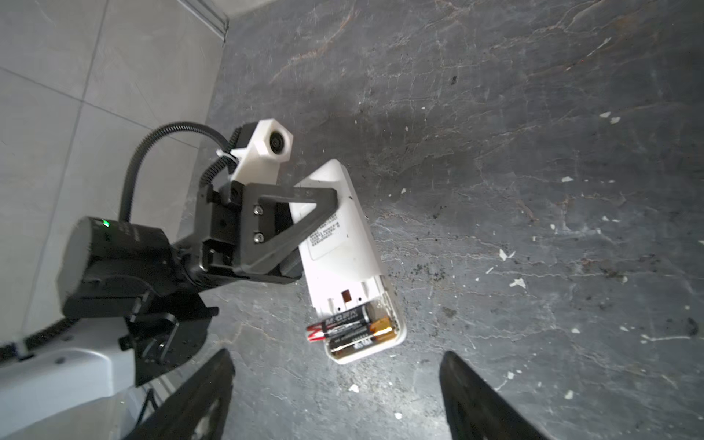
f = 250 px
how should the end effector move to reach the white remote control at column 343, row 244, relative to itself
Answer:
right: 0.006 m, up: 0.001 m and forward: 0.078 m
